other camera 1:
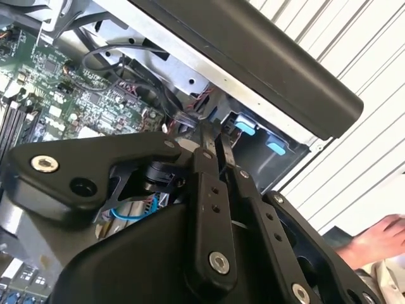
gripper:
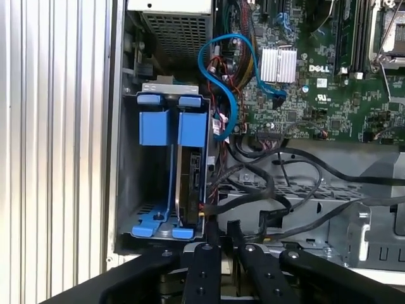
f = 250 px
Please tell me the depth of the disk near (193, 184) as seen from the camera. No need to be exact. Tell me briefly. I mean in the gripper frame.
Around 204 millimetres.
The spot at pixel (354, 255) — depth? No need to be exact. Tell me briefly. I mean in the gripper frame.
Close to 203 millimetres.
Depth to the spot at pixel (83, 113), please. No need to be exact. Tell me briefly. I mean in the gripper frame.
It's 352 millimetres away.
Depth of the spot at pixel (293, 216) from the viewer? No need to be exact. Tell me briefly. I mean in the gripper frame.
256 millimetres, roughly.
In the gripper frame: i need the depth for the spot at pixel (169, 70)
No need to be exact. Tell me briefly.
Approximately 307 millimetres.
